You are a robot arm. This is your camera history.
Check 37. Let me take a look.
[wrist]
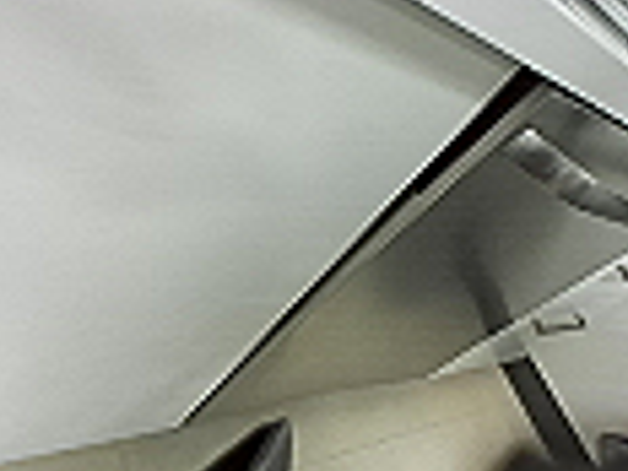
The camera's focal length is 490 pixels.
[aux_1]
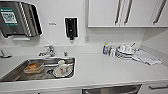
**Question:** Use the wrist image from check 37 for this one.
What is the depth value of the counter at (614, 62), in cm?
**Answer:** 33.7 centimetres

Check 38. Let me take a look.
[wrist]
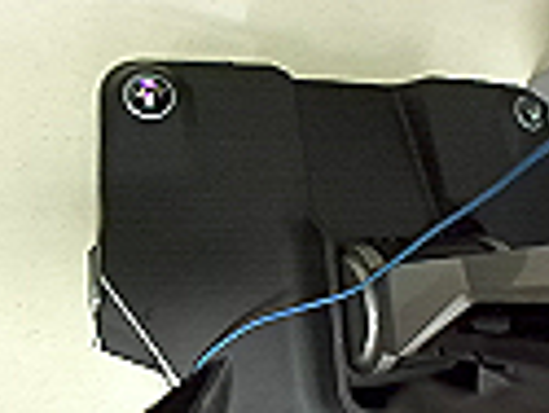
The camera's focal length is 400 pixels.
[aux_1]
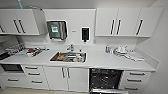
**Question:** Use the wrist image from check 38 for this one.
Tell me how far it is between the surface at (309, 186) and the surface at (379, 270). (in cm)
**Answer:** 17.8 centimetres

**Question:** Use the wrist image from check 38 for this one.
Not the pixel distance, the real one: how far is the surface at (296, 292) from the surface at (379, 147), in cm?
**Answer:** 24.9 centimetres

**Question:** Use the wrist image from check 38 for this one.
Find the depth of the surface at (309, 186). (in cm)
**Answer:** 49.7 centimetres

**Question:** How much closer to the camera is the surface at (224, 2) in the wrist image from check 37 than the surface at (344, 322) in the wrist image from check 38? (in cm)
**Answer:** 12.9 centimetres

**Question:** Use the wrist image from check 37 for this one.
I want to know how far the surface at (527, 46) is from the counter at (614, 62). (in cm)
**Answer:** 9.3 centimetres

